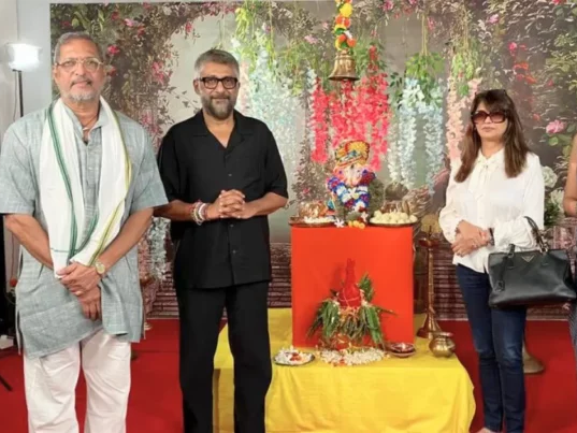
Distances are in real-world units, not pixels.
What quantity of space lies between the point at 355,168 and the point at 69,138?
1706 millimetres

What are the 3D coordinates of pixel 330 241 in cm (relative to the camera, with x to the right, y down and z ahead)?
(23, 13, 345)

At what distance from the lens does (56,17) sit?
231 inches

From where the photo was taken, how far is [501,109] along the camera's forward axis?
9.42 ft

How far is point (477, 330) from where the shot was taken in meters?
2.96

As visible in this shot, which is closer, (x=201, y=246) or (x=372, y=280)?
(x=201, y=246)

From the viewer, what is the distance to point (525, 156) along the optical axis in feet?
9.50

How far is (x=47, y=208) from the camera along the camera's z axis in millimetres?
2238

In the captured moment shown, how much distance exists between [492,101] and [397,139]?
112 inches

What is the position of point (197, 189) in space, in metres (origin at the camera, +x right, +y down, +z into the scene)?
(-0.39, -0.12, 2.81)

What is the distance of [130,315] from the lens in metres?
2.37

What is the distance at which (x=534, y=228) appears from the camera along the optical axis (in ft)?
9.13

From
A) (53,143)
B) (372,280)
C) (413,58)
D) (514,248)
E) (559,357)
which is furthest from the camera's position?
(413,58)

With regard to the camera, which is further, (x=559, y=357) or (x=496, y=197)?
(x=559, y=357)

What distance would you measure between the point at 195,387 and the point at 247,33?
12.5ft

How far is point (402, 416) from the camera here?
3.17 meters

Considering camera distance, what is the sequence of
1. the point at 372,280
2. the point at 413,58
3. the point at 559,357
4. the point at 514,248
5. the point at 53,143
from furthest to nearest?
1. the point at 413,58
2. the point at 559,357
3. the point at 372,280
4. the point at 514,248
5. the point at 53,143

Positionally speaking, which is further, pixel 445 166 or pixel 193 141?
pixel 445 166

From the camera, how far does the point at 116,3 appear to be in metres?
5.89

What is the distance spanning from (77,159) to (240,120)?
834 millimetres

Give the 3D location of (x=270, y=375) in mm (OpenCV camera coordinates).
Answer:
(-82, 724, 2934)

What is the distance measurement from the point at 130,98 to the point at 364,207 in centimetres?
321

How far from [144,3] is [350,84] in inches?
79.1
